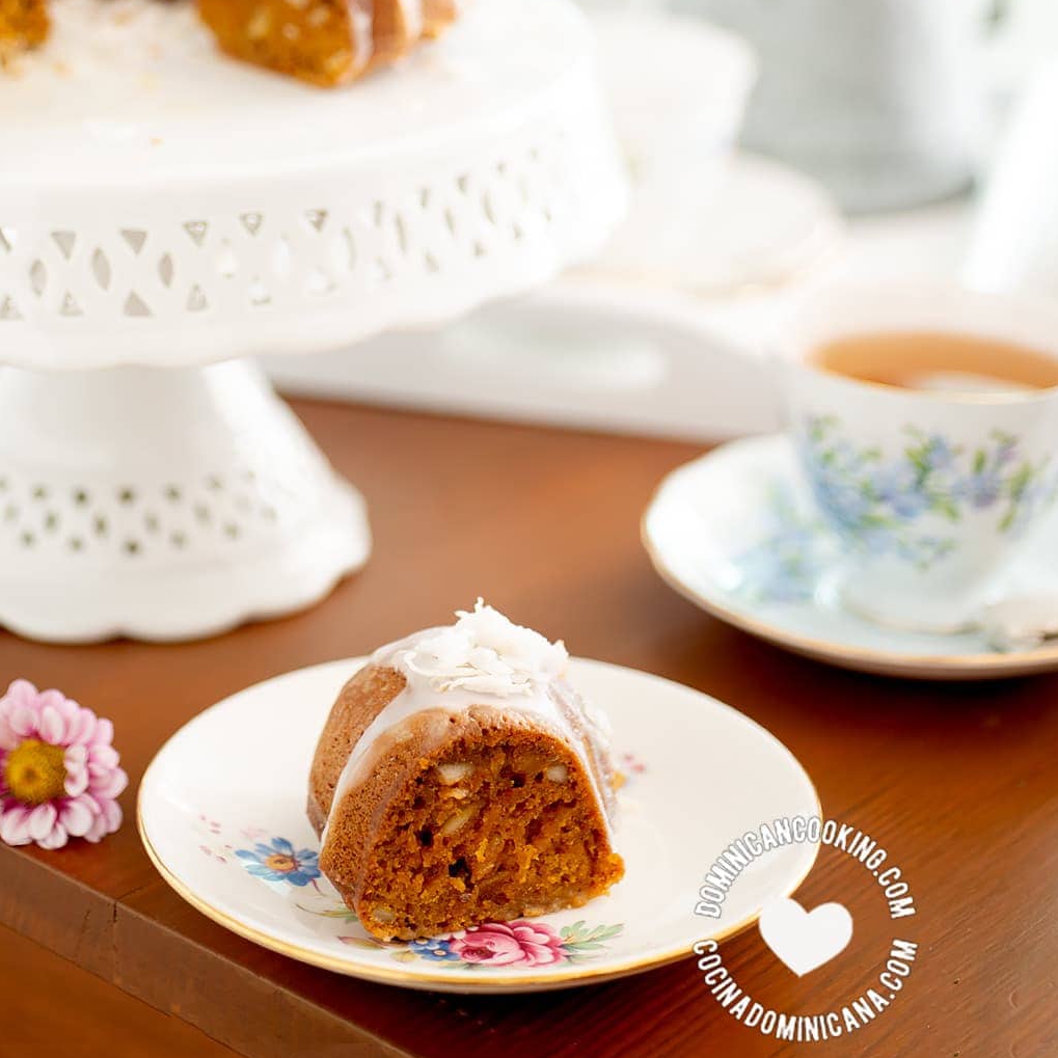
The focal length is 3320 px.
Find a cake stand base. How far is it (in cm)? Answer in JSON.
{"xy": [123, 508], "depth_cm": 95.1}
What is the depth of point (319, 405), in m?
1.11
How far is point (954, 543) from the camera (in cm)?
90.0
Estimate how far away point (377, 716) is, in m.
0.78
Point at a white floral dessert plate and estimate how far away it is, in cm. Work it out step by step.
Position in the image: (615, 934)
Endpoints: (143, 833), (811, 844)
Size in pixels = sqrt((811 - 143)**2 + (844 - 833)**2) = 668 px
Physical size ~ 16.1 cm
Distance from the camera = focal length * physical size / size in pixels = 3320 * 16.1 / 668 = 80.0 cm
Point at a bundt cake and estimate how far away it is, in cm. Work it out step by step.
Position in the image: (463, 781)
Endpoints: (411, 938), (512, 624)
Size in pixels = sqrt((512 - 411)**2 + (938 - 624)**2) = 330 px
Physical size ~ 7.7 cm
Distance from the camera = focal length * physical size / size in pixels = 3320 * 7.7 / 330 = 77.5 cm
